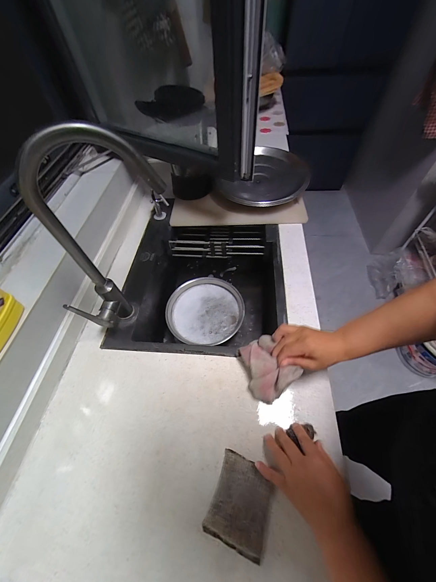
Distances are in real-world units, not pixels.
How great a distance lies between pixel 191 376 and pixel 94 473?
23.5 cm

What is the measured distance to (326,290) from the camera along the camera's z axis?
1503 millimetres

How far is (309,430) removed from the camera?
1.405 feet

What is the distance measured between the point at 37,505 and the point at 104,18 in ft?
3.669

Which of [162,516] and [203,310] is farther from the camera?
[203,310]

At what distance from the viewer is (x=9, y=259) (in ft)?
1.751

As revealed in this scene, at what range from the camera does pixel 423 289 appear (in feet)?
1.174

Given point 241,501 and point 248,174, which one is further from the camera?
point 248,174

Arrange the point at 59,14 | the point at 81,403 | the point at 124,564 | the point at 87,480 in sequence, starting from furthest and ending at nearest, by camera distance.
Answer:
the point at 59,14, the point at 81,403, the point at 87,480, the point at 124,564

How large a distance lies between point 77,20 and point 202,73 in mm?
378

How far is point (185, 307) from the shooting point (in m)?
0.796

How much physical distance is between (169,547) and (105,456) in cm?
17.7

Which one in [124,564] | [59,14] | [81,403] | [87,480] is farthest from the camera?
[59,14]

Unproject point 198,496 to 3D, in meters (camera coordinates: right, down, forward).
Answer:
(-0.034, 0.349, 0.391)

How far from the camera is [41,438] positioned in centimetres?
45.8

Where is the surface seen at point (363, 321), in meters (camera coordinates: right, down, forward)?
(0.252, 0.052, 0.399)

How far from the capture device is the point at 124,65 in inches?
27.23

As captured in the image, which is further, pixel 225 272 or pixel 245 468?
pixel 225 272

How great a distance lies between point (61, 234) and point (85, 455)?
406 mm

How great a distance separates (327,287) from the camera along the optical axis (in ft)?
4.983

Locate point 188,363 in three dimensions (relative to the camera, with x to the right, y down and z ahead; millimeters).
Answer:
(-68, 165, 526)

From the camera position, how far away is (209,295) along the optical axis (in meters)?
0.834

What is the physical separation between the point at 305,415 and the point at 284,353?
0.140m
